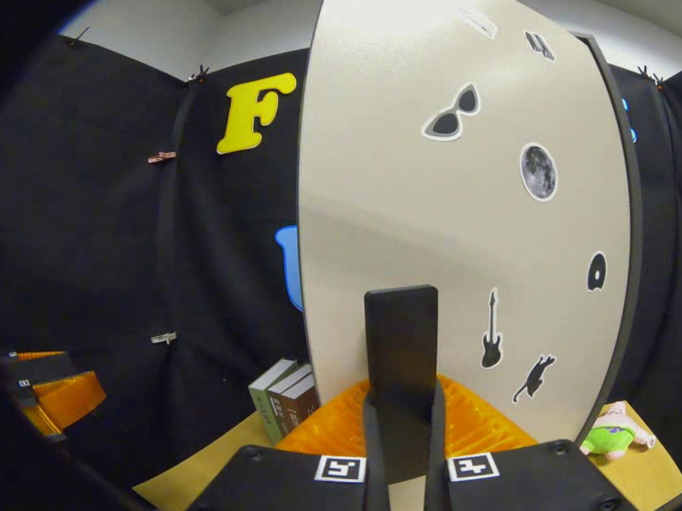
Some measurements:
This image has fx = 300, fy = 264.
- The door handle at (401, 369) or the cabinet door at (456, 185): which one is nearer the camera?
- The door handle
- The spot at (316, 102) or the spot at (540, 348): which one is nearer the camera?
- The spot at (316, 102)
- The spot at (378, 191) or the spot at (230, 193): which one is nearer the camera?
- The spot at (378, 191)
